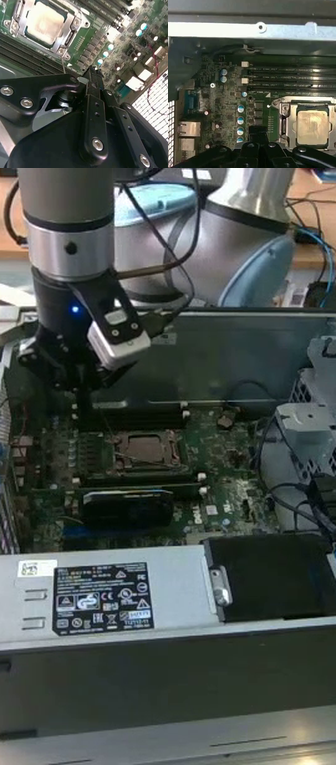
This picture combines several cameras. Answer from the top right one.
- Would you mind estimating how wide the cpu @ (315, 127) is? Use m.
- Around 0.04 m, I'd say.
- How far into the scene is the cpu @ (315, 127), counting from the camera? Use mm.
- I'd say 216 mm.
